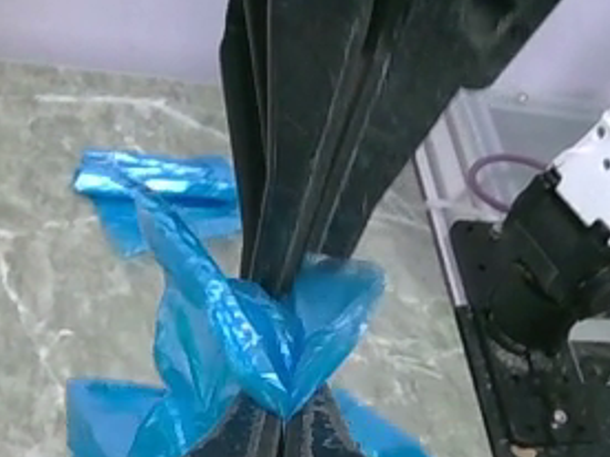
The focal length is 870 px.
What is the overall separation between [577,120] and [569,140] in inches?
1.50

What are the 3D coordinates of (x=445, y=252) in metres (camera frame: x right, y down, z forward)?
(0.112, 0.020, 0.685)

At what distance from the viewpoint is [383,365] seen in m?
0.599

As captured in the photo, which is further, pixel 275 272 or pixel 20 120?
pixel 20 120

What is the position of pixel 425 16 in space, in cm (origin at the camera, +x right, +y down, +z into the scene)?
(1.8, -3.2, 13.3)

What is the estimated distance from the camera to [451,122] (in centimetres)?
79.8

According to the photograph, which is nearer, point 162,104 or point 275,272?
point 275,272

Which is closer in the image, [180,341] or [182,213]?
[180,341]

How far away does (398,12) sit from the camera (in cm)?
13.6

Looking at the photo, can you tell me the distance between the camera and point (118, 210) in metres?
0.629

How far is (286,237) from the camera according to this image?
148 millimetres

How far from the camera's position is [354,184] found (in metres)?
0.145

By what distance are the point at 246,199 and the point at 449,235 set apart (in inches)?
20.95

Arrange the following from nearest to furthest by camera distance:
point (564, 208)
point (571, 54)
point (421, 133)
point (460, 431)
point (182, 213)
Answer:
point (421, 133) → point (564, 208) → point (460, 431) → point (182, 213) → point (571, 54)

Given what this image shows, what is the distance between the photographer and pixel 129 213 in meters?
0.630

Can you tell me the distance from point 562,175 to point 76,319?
0.323 m

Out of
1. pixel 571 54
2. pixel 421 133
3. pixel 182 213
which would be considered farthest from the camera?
pixel 571 54

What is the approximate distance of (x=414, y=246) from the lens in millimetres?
685

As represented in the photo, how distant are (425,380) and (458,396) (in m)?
0.026

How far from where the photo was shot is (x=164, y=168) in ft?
2.118

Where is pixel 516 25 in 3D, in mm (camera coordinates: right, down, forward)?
(33, -31, 135)

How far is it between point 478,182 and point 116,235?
1.043ft

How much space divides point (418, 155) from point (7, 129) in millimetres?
336
